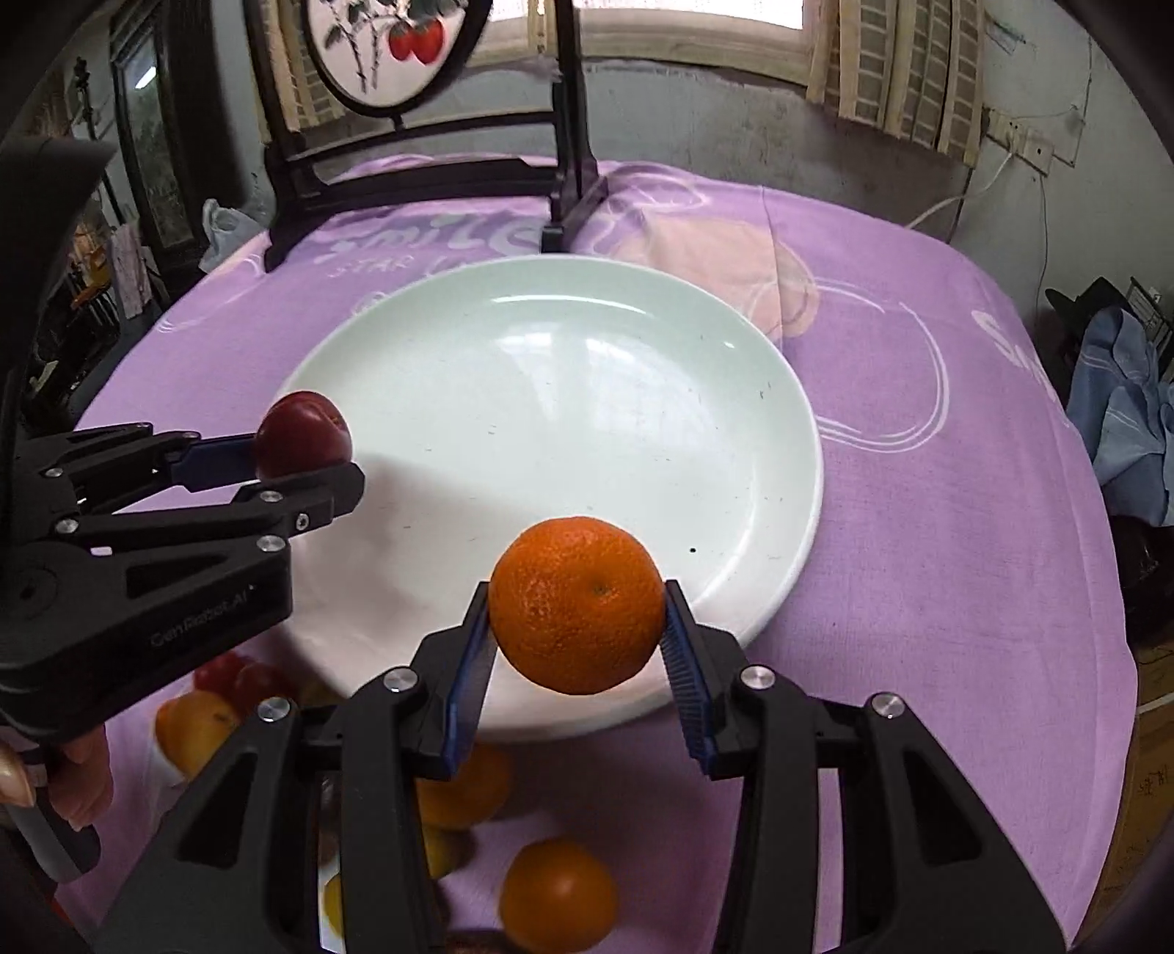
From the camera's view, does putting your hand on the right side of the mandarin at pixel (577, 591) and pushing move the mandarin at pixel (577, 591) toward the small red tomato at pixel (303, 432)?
Yes

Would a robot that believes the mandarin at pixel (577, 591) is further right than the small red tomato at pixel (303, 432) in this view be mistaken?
No

